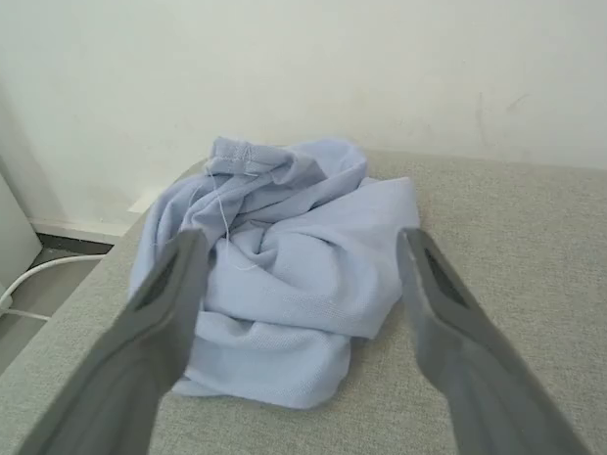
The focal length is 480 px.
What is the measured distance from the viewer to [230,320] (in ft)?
0.839

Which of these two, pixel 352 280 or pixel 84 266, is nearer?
pixel 352 280

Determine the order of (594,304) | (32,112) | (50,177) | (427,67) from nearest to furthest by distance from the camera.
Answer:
(594,304) < (427,67) < (32,112) < (50,177)

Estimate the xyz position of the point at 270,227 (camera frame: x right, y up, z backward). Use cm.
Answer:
(-2.1, 0.0, -31.1)

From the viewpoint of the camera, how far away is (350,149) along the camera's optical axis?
37.7 cm

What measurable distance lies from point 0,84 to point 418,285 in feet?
2.999

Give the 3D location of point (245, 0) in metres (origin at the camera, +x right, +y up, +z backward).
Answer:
(-0.071, 0.271, -0.558)

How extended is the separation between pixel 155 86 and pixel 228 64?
0.134 metres

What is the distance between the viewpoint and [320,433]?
246mm

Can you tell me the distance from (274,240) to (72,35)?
58.0 cm

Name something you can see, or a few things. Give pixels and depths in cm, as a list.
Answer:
- garment (282, 274): 26.2 cm

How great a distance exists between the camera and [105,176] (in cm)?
85.9

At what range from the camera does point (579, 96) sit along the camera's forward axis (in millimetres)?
505

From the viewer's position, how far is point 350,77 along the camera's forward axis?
0.580 m

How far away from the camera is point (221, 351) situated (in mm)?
251

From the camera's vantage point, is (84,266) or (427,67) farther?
(84,266)

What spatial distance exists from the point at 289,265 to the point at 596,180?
0.947ft

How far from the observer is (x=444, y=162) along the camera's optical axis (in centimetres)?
43.8
